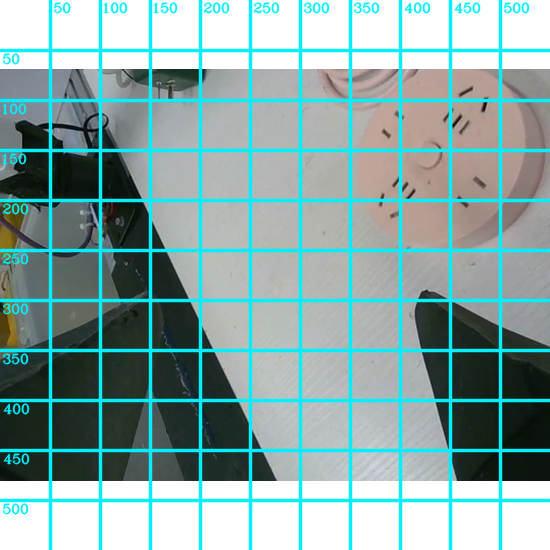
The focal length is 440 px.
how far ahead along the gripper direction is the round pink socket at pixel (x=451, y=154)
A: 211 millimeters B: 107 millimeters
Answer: B
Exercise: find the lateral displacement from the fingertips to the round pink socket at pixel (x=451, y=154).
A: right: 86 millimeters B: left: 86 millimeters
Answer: A
